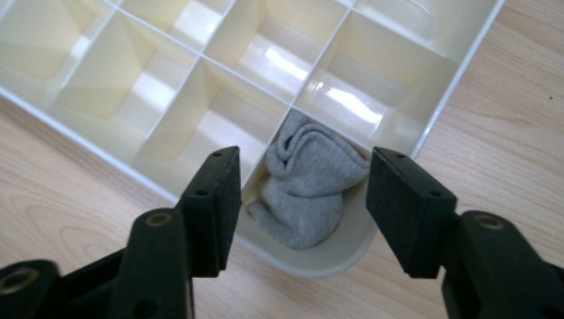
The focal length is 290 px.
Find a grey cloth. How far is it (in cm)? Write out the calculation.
Position in the image: (315, 166)
Endpoints: (267, 163), (342, 208)
Apparent size = √((342 - 267)² + (208 - 163)²) = 87 px
Physical size ≈ 4.7 cm
Depth = focal length · physical size / apparent size = 290 · 4.7 / 87 = 15.7 cm
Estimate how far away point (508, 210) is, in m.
0.187
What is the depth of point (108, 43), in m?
0.169
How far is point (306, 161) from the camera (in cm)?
15.2
